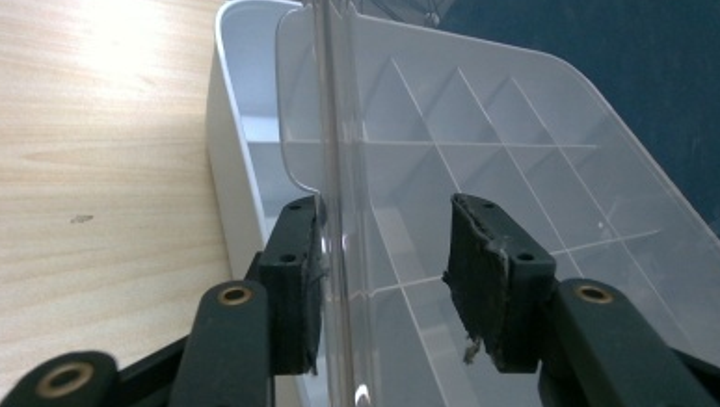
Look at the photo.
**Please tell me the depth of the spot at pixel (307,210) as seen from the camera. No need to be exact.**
Approximately 4 in

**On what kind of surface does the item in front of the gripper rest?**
On a light wood-grain surface.

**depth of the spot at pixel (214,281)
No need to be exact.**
Approximately 8 in

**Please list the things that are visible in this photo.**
The photo shows a divided plastic box with a translucent lid, a pale wooden surface, a dark blue area in the background and the black jaws of a gripper.

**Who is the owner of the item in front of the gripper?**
The photo cannot show this.

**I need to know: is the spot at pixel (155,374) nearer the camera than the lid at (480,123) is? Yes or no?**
Yes

